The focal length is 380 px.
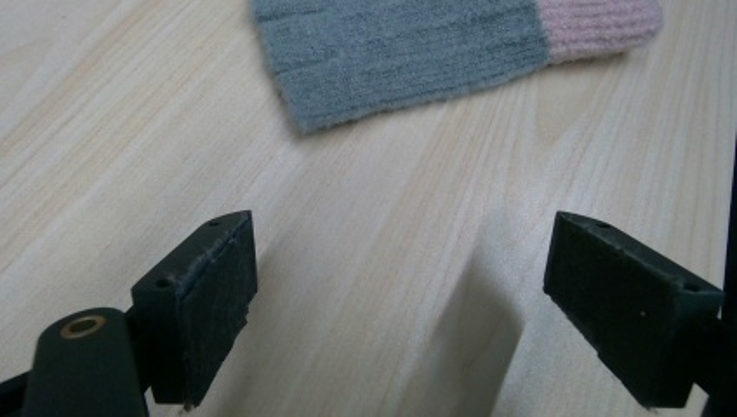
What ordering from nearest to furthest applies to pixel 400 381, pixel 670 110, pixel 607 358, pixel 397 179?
pixel 607 358
pixel 400 381
pixel 397 179
pixel 670 110

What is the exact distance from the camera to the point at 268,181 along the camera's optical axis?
11.7cm

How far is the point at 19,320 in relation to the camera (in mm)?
95

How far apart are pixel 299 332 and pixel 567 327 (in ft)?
0.254

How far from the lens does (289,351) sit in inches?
3.93

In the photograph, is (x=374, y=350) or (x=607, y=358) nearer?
(x=607, y=358)

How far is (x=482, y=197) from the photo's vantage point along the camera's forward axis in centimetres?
12.4

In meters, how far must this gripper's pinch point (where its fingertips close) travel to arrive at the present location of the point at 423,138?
0.037

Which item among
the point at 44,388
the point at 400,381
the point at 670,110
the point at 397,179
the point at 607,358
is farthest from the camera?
the point at 670,110

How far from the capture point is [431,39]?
0.438 feet

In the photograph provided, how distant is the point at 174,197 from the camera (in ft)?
0.368

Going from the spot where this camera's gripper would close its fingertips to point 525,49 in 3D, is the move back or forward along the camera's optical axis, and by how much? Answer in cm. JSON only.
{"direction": "forward", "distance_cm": 2.3}

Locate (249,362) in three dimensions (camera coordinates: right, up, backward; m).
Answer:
(-0.031, -0.040, -0.098)

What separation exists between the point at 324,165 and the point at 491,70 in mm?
71

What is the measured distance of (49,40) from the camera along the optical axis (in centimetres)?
12.8

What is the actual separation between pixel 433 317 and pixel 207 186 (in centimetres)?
7.8

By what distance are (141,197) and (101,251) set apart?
0.018 meters

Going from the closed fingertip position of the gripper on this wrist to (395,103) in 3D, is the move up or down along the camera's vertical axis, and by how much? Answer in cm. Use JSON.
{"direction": "up", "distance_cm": 4.4}

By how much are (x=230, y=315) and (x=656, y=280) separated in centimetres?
7.8

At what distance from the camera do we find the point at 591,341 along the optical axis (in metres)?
0.079

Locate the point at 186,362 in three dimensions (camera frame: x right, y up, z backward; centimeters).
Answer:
(-3.0, -2.5, -6.1)

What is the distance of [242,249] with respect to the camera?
0.266 ft

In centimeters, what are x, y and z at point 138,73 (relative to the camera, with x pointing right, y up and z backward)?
(-7.8, 4.6, -12.7)

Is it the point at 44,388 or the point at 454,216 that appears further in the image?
the point at 454,216

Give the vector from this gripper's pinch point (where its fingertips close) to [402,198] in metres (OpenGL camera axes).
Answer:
(0.001, 0.011, -0.007)

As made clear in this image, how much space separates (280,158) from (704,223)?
0.147 meters

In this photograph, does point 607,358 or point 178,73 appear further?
point 178,73
